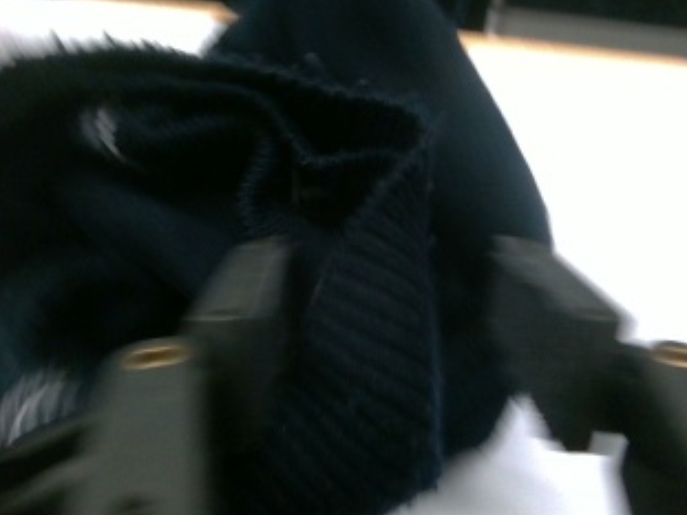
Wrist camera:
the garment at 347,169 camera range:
11.4 cm
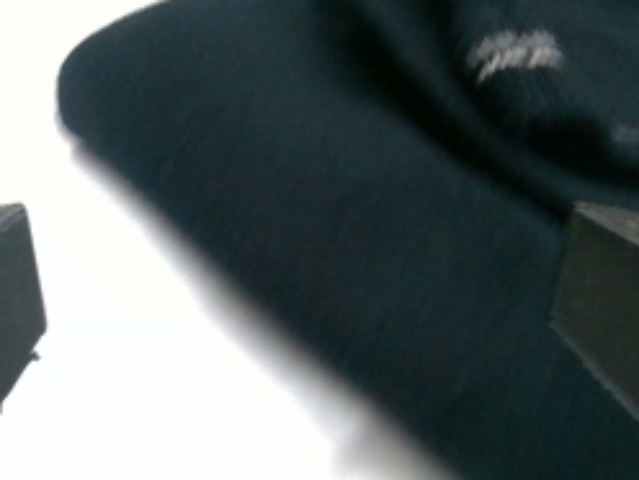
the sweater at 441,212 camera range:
18.9 cm
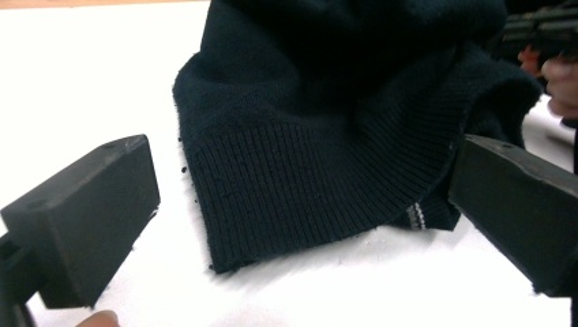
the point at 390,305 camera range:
13.8 cm
